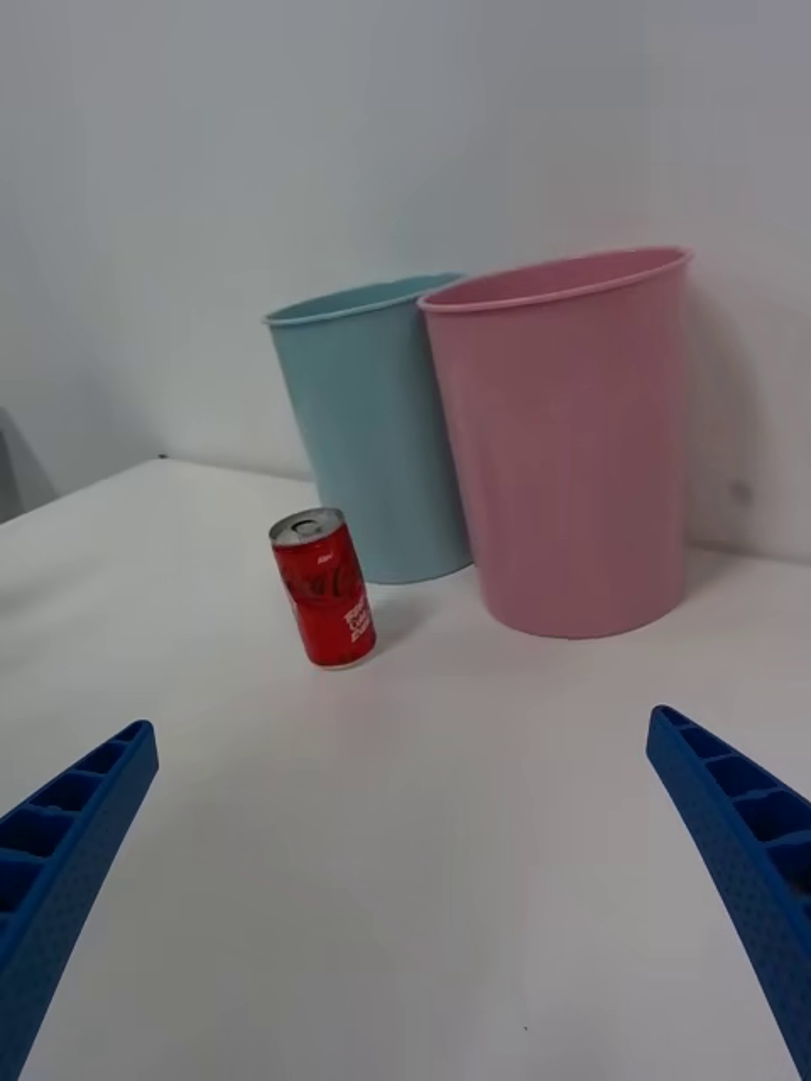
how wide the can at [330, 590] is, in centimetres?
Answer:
About 5.1 cm.
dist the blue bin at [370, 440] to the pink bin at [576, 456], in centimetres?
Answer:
About 17.2 cm.
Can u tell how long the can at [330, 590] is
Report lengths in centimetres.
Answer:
About 11.0 cm.
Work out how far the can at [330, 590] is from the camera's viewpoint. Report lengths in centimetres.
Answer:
About 43.6 cm.
